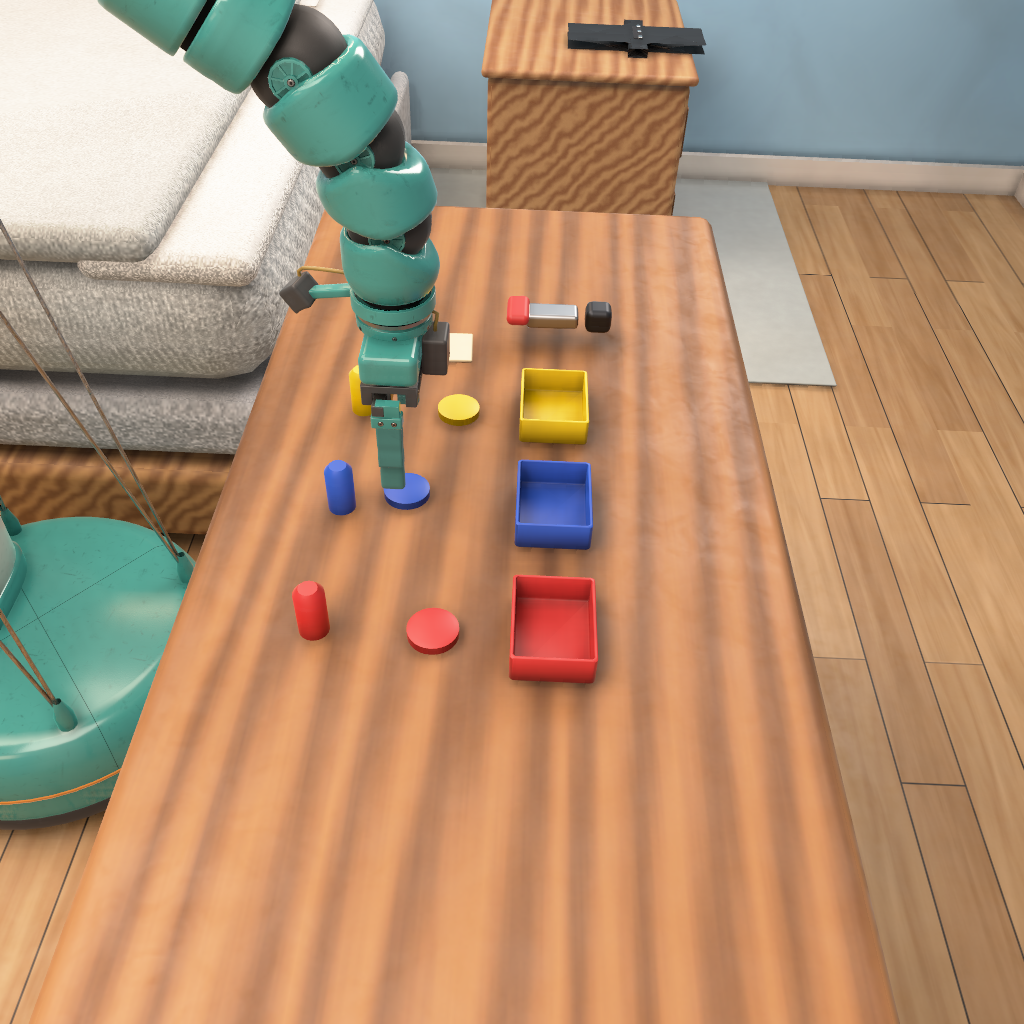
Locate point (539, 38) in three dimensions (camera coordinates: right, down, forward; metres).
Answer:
(0.071, -1.223, 2.533)

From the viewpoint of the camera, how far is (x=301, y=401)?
1047mm

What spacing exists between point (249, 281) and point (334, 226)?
372 mm

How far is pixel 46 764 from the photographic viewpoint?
143.5 cm

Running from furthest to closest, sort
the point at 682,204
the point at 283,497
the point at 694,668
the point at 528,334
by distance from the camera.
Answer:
the point at 682,204 > the point at 528,334 > the point at 283,497 > the point at 694,668

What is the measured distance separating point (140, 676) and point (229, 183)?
903 mm

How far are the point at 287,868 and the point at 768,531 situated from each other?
0.521 metres

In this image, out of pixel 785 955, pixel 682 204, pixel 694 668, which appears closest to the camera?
pixel 785 955

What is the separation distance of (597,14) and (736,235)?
2.450 feet

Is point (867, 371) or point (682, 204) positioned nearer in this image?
point (867, 371)

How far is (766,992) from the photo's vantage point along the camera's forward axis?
2.046 ft

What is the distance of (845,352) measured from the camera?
8.393 ft

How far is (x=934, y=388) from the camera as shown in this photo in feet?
8.055

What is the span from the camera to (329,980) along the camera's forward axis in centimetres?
62.1

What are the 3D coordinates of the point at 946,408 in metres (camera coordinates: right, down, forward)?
(1.062, -0.253, 2.397)

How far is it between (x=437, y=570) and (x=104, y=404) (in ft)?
3.835

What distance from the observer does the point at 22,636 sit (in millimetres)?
1561

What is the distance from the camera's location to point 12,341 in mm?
1701

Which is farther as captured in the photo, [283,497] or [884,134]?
[884,134]

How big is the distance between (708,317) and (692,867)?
2.327ft

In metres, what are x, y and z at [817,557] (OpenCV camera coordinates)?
(0.629, 0.094, 2.018)

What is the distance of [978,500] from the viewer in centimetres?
215.9

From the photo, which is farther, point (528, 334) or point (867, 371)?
point (867, 371)
